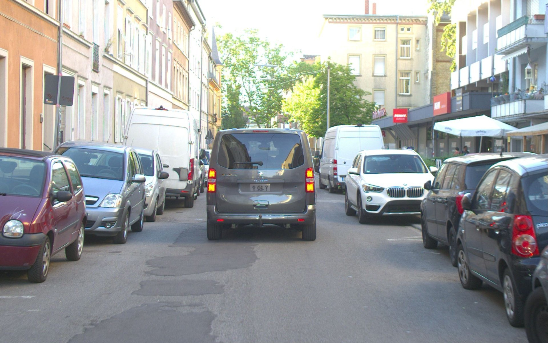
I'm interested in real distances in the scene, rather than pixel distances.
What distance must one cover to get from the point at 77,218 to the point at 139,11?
104ft

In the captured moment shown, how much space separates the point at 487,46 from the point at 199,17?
2242 centimetres

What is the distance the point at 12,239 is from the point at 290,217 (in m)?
5.89

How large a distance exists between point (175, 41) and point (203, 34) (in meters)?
20.9

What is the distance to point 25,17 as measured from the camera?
78.9 feet

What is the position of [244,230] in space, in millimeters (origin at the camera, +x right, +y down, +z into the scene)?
(-452, 1023, 16147)

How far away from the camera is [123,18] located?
39.2 m

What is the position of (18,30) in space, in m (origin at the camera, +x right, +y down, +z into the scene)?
(-6.09, -3.28, 23.46)

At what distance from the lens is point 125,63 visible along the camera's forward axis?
39489 millimetres

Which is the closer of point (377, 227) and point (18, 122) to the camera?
point (377, 227)

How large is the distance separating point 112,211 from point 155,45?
3387cm

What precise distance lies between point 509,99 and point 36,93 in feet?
71.9

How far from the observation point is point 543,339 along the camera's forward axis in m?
7.12

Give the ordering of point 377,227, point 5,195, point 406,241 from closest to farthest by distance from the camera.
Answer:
1. point 5,195
2. point 406,241
3. point 377,227

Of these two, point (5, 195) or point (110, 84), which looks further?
point (110, 84)

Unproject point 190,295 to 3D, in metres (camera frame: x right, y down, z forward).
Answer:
(-0.88, 1.36, 10.50)

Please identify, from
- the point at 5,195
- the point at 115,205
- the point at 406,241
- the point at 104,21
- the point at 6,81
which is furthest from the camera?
the point at 104,21

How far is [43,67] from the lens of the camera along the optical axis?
26117mm

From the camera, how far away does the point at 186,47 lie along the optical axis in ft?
212

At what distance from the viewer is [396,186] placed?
816 inches

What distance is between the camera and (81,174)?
520 inches

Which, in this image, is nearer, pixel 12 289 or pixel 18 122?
pixel 12 289

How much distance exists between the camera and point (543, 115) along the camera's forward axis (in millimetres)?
35529
